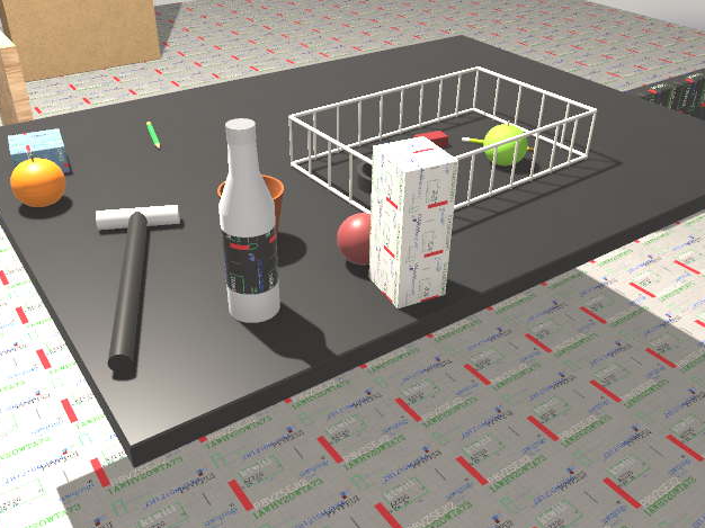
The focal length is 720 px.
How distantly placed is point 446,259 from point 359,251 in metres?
0.112

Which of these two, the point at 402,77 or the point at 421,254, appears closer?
the point at 421,254

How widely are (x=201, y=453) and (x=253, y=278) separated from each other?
103.0 cm

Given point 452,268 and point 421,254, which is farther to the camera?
point 452,268

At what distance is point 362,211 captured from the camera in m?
1.047

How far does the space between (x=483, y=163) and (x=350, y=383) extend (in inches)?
34.93

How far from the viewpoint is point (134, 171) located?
1.152m

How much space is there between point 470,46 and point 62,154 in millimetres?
1033

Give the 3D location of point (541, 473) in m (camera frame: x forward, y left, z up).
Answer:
(1.657, -0.436, -0.484)

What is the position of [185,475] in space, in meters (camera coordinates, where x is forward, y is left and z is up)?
(1.639, 0.382, -0.483)

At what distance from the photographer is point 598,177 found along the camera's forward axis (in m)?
1.155

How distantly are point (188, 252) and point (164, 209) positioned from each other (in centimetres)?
8.7

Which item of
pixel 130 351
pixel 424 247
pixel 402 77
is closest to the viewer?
pixel 130 351

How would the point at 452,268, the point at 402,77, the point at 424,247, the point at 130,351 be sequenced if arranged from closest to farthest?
the point at 130,351 → the point at 424,247 → the point at 452,268 → the point at 402,77

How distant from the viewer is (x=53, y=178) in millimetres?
1021

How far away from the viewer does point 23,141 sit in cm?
113.6

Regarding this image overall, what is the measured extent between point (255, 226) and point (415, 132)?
0.616 metres

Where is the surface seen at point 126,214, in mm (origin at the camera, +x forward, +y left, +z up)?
(987, 311, 68)

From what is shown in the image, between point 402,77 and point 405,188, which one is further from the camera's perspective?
point 402,77

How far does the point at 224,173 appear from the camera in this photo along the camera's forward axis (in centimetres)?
114.9

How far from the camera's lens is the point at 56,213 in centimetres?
103.5

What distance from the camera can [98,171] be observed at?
1150 mm

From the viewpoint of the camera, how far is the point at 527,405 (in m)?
1.840
